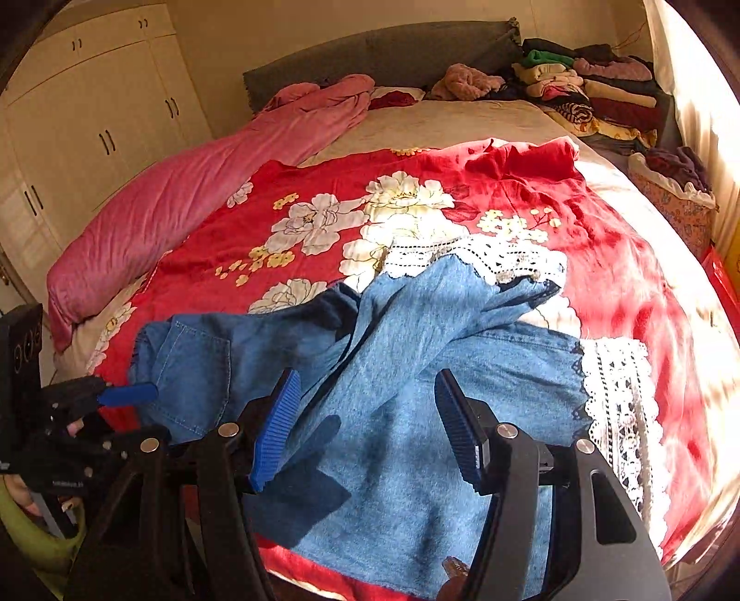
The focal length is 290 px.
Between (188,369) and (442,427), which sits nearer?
(442,427)

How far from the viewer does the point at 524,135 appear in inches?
25.73

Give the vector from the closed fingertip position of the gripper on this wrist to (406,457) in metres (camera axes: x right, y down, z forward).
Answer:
(0.025, 0.065, 0.038)

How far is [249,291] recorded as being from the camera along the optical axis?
0.35 meters

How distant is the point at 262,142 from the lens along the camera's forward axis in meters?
0.72

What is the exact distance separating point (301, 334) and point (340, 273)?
9.6 cm

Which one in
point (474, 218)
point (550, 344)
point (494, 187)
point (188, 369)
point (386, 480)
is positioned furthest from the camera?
point (494, 187)

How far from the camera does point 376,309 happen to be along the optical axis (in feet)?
0.76

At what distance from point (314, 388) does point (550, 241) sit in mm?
310

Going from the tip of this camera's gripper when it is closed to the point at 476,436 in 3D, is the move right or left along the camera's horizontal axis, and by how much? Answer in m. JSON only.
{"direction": "right", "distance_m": 0.031}

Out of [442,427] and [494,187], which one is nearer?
[442,427]

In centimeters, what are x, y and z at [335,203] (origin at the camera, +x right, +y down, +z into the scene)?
(-5.3, -16.9, 45.3)

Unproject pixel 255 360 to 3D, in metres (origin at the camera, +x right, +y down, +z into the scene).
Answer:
(-0.101, 0.051, 0.238)

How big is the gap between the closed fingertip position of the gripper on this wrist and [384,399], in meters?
0.07

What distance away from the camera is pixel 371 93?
56.04 inches

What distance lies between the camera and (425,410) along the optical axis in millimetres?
188

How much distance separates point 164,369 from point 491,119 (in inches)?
46.55

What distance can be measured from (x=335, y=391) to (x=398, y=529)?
10.7cm

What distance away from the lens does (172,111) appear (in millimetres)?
1719

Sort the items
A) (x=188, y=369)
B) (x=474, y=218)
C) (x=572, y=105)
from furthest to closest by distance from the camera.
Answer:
(x=572, y=105), (x=474, y=218), (x=188, y=369)

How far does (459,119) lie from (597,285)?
0.96 meters

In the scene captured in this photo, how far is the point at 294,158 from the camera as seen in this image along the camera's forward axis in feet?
2.53

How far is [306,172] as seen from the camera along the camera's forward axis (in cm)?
61.9

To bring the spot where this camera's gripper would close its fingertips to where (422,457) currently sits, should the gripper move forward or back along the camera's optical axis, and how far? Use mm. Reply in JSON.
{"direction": "forward", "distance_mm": 35}

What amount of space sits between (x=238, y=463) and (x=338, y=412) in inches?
5.14

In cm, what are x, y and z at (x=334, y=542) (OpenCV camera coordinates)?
(-2.2, 16.1, 14.0)
